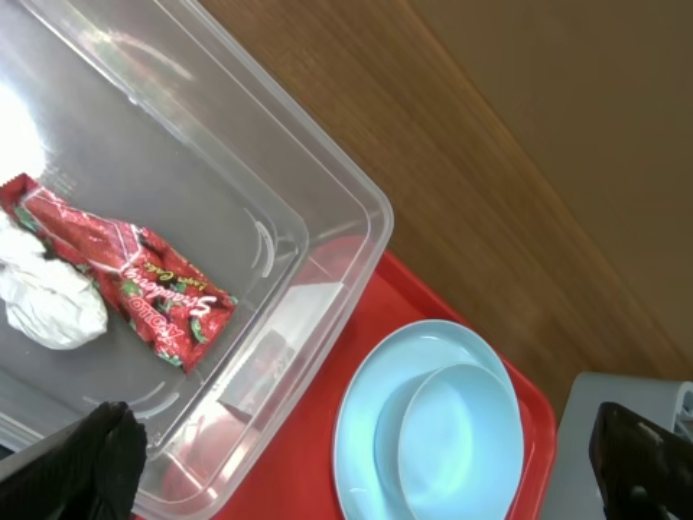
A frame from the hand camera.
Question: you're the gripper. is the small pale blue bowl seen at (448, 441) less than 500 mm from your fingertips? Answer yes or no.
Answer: yes

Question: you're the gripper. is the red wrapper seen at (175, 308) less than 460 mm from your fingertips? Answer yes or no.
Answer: yes

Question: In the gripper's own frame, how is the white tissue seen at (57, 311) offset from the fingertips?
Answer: left 149 mm; down 48 mm; forward 120 mm

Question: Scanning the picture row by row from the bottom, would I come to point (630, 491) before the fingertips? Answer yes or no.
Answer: yes

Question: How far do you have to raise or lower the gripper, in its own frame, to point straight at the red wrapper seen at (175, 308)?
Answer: down 73 mm

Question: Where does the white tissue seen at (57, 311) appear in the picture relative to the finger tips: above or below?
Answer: above

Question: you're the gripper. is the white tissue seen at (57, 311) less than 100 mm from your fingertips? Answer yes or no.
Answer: no

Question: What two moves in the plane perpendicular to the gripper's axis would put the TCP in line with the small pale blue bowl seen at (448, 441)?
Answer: right 66 mm; down 228 mm

